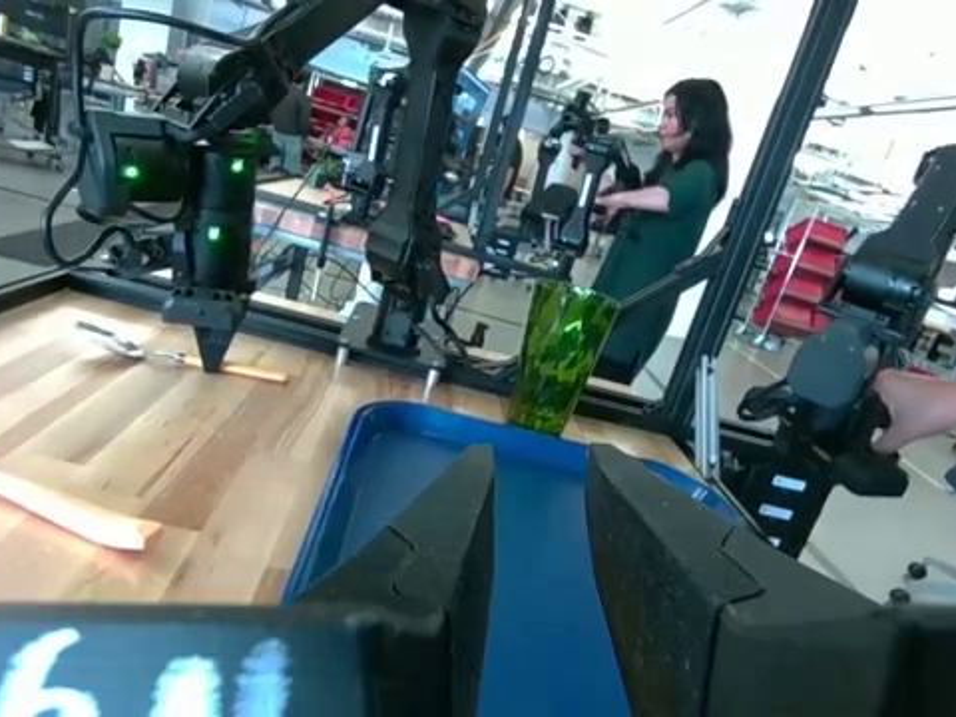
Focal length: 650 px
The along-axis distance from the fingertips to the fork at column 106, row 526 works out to 212 mm.
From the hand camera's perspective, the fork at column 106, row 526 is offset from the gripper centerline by 155 mm down.
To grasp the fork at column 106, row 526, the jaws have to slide left.
